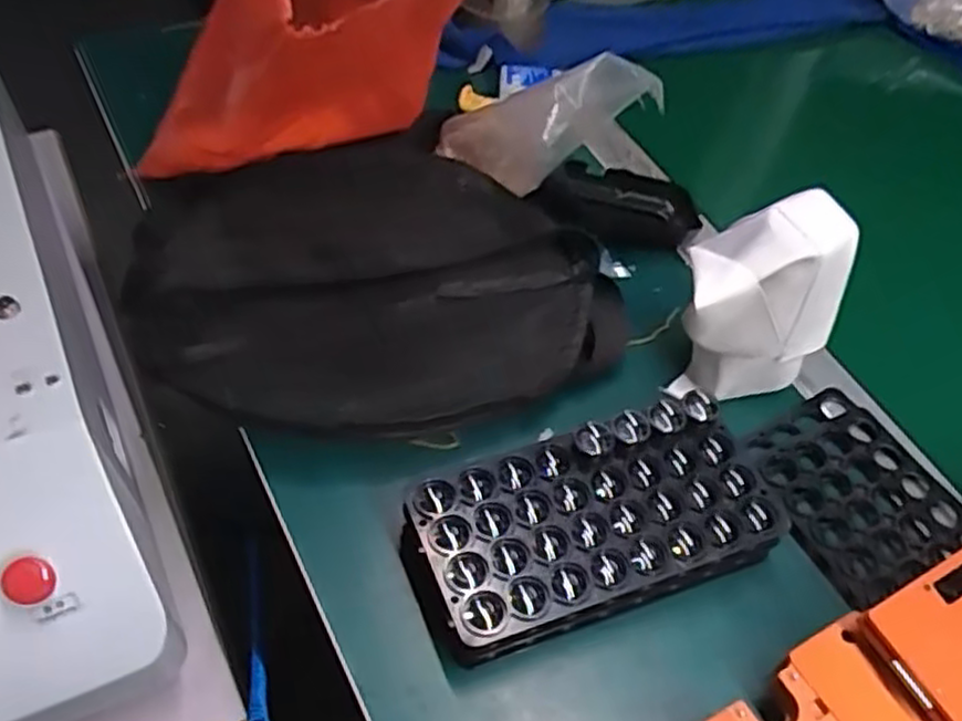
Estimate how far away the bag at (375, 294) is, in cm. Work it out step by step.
Edges: (133, 351), (594, 240)
Physical size ~ 31.0 cm
Size in pixels = sqrt((594 - 133)**2 + (351 - 240)**2) = 474 px
Focal length ~ 800 px
Distance from the camera = focal length * physical size / size in pixels = 800 * 31.0 / 474 = 52.3 cm
